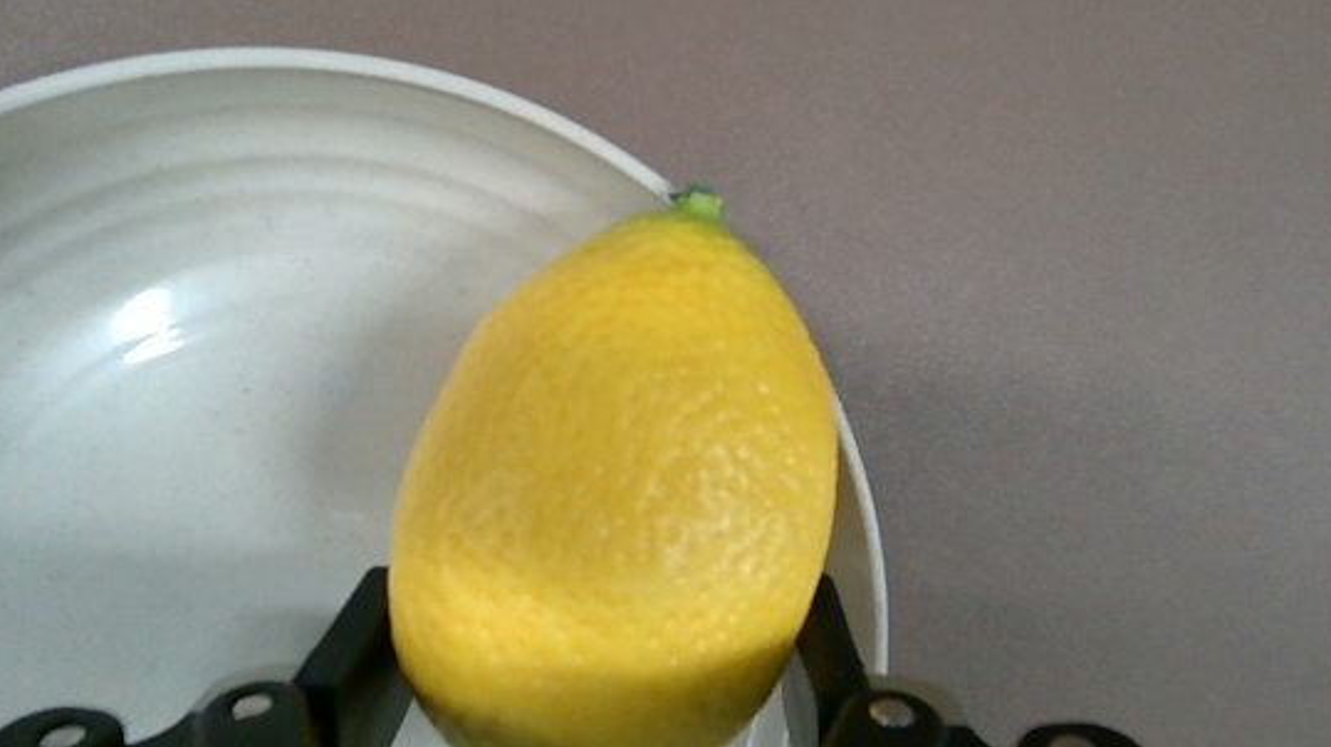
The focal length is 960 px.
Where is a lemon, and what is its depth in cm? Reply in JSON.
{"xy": [612, 493], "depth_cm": 11.8}
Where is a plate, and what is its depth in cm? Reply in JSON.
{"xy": [110, 419], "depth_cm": 14.8}
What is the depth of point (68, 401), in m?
0.147
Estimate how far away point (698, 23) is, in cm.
18.6
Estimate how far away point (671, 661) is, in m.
0.117
